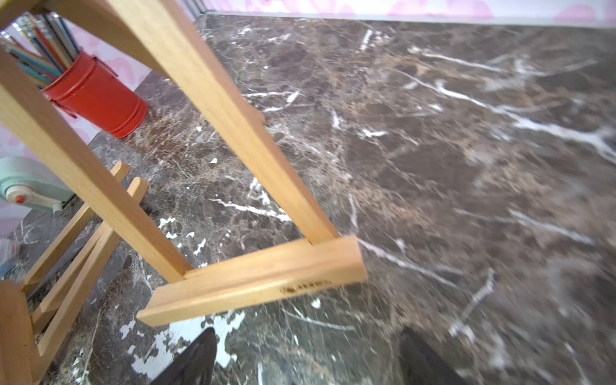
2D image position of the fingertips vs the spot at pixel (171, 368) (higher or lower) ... Higher.
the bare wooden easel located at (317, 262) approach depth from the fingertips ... 5.4 cm.
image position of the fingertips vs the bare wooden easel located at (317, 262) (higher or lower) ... Lower.
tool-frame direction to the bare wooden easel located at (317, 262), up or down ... Down.
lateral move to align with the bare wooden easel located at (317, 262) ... 0.3 cm to the right.
